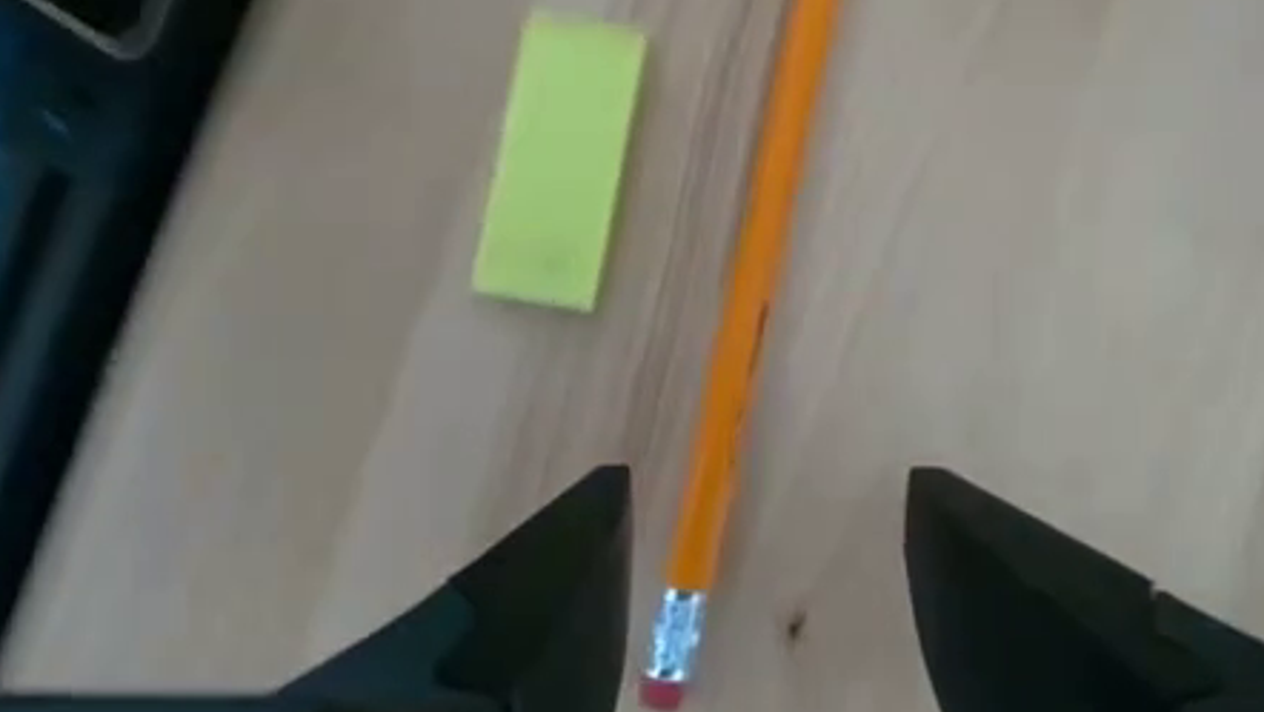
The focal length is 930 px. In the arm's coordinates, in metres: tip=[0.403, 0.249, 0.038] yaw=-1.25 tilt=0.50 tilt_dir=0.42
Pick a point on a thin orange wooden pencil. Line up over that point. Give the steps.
Thin orange wooden pencil: at (767, 190)
Going straight down, the gripper lands at: (760, 526)
Gap right in the image: about 0.002 m
Gap up in the image: about 0.055 m
Image right, in the arm's axes = (cos(yaw), sin(yaw)) = (cos(-1.25), sin(-1.25)) = (0.315, -0.949)
Image up, in the arm's axes = (-sin(yaw), cos(yaw)) = (0.949, 0.315)
Move = gap right * image right + gap up * image up = 0.002 * (0.315, -0.949) + 0.055 * (0.949, 0.315) = (0.053, 0.015) m
New position = tip + move = (0.403, 0.249) + (0.053, 0.015) = (0.456, 0.264) m
Distance to move = sqrt(0.053^2 + 0.015^2) = 0.055 m
Already lined up (within 0.02 m)? 0.055 >= 0.02, so no
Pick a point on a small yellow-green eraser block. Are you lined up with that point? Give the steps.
Small yellow-green eraser block: at (570, 104)
Going straight down, the gripper lands at: (760, 526)
Gap right in the image: about -0.030 m
Gap up in the image: about 0.069 m
Image right, in the arm's axes = (cos(yaw), sin(yaw)) = (cos(-1.25), sin(-1.25)) = (0.315, -0.949)
Image up, in the arm's axes = (-sin(yaw), cos(yaw)) = (0.949, 0.315)
Move = gap right * image right + gap up * image up = -0.030 * (0.315, -0.949) + 0.069 * (0.949, 0.315) = (0.056, 0.050) m
New position = tip + move = (0.403, 0.249) + (0.056, 0.050) = (0.459, 0.299) m
Distance to move = sqrt(0.056^2 + 0.050^2) = 0.075 m
Lined up (within 0.02 m)? 0.075 >= 0.02, so no
